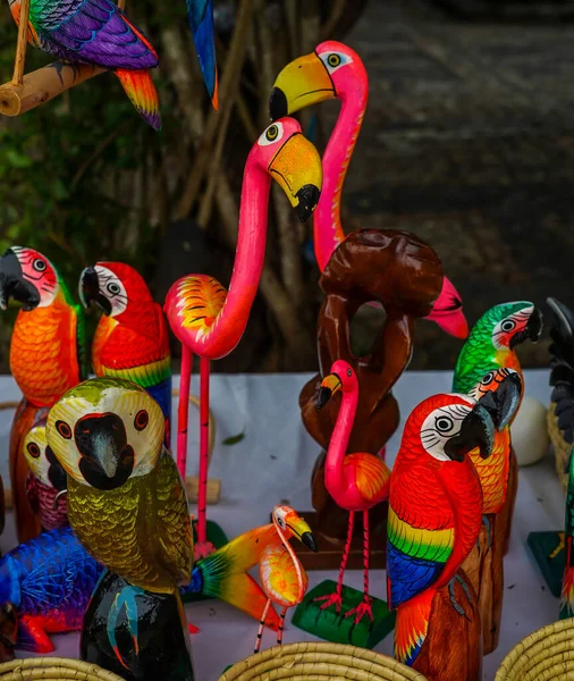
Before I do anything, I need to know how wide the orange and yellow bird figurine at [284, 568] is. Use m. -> 0.04 metres
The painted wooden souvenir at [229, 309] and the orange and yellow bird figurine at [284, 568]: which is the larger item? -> the painted wooden souvenir
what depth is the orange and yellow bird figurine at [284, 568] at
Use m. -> 1.29 metres
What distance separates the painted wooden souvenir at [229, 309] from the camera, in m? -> 1.33 metres
